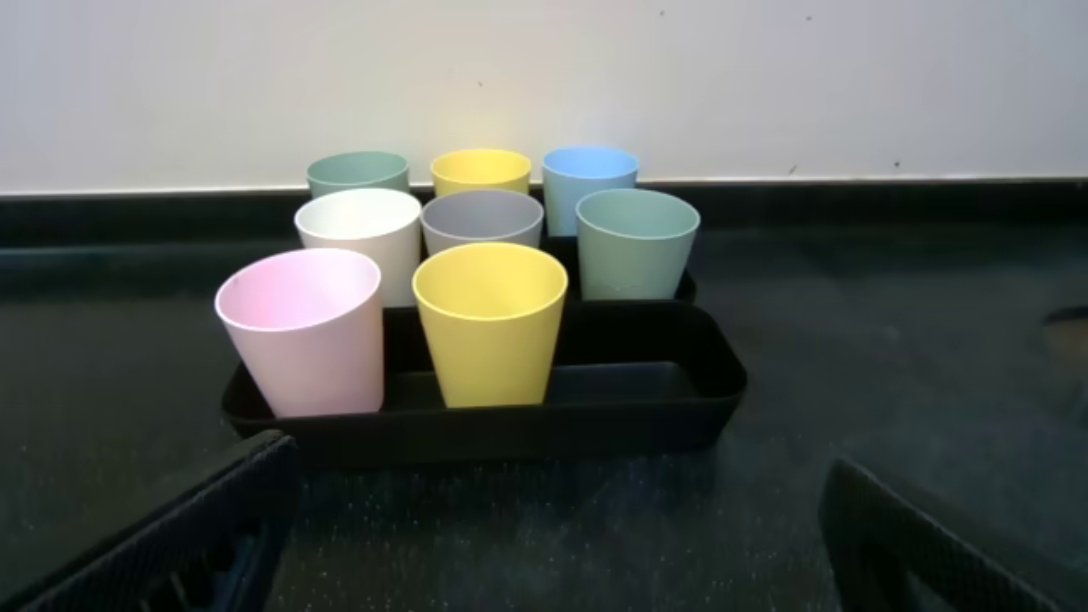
**Question:** is the teal cup near x=636, y=221 thinner than 5 inches across
Answer yes or no.
**Answer:** yes

**Question:** Estimate the camera's range to the tray near x=648, y=373.
**Answer:** 13.3 inches

**Question:** Determine whether the yellow cup near x=488, y=286 is narrower than 1 inch. Answer yes or no.
**Answer:** no

